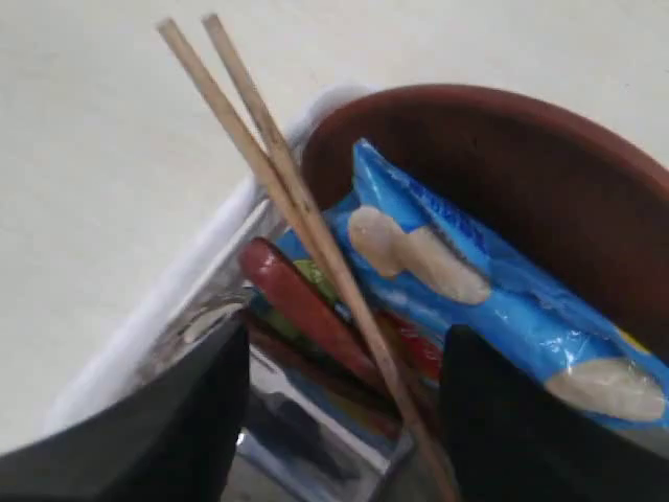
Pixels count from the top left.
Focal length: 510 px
How far would I have to move to get from the surface at (x=145, y=103) to the surface at (x=615, y=243) in a straight line?
A: 0.205 meters B: 0.324 meters C: 0.130 meters
=> A
quick q: the surface at (x=77, y=298) under 0.1 meters from the cam?
A: Yes B: No
=> B
Could you estimate how far the surface at (x=198, y=52) is from the camera?
A: 0.422 meters B: 0.252 meters
=> B
Which lies at the greater depth: the surface at (x=44, y=258) or the surface at (x=615, y=243)?
A: the surface at (x=615, y=243) B: the surface at (x=44, y=258)
=> B
Which of the surface at (x=81, y=441) and the surface at (x=145, y=103) is at the front, depth-wise?
A: the surface at (x=81, y=441) B: the surface at (x=145, y=103)
=> A
What's the camera depth reading for the surface at (x=286, y=314)?
A: 0.276 meters B: 0.075 meters C: 0.179 meters D: 0.116 meters
=> C
